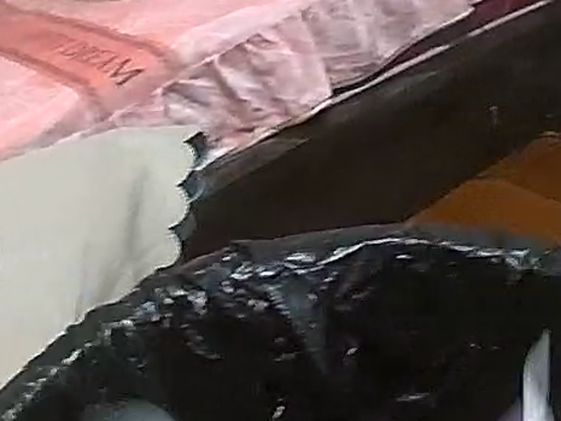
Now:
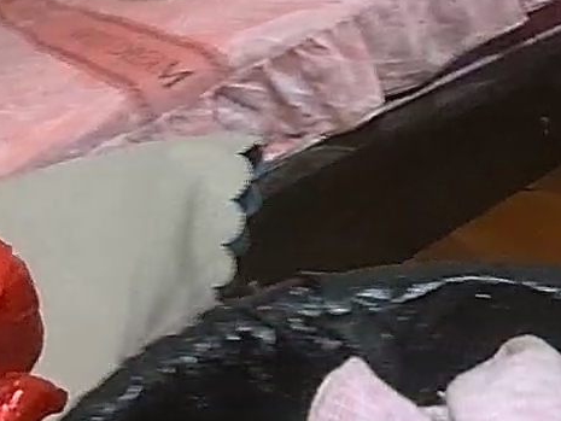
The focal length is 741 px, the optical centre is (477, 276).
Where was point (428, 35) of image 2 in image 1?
[376, 28]
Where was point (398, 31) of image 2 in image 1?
[346, 25]
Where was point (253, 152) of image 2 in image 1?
[198, 140]
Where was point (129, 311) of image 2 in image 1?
[79, 290]
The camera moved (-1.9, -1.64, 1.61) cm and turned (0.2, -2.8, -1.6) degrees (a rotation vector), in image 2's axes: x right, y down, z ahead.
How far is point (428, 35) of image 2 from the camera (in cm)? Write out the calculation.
Same point in image 1: (376, 28)
Lens distortion: too large to triangulate
Depth by eye ≈ 107.8 cm
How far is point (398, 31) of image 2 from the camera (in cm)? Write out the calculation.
Same point in image 1: (346, 25)
Lens distortion: too large to triangulate
Depth by eye ≈ 104.2 cm
